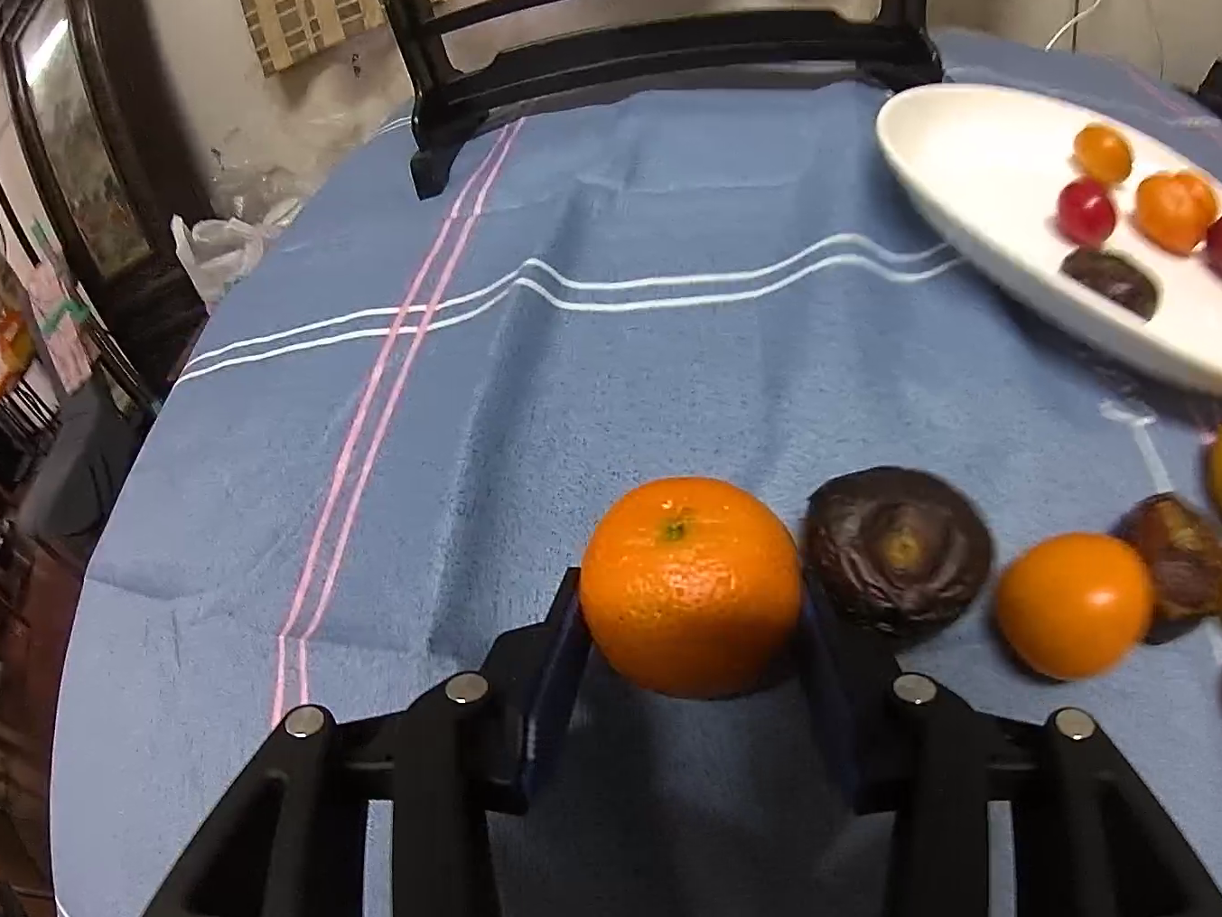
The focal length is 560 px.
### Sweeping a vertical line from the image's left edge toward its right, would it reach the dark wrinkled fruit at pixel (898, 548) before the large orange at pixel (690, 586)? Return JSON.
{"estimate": "no"}

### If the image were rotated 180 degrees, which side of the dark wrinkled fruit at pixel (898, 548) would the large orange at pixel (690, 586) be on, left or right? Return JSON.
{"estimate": "right"}

